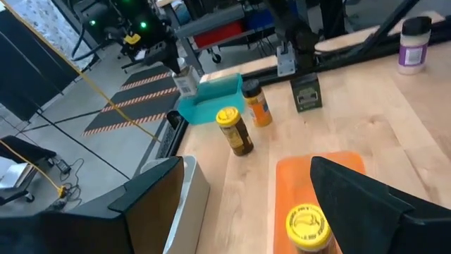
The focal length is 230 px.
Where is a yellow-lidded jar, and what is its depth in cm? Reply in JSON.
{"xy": [229, 120], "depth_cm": 45.2}
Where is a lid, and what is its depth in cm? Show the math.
Position in the image: (416, 25)
Endpoints: (415, 17), (417, 34)
Apparent size = sqrt((417 - 415)^2 + (34 - 17)^2) = 17 px
True size: about 3.4 cm
Distance from the camera = focal length * true size / apparent size = 230 * 3.4 / 17 = 46.0 cm
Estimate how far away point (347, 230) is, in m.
0.082
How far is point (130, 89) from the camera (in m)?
3.536
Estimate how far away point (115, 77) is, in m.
4.252
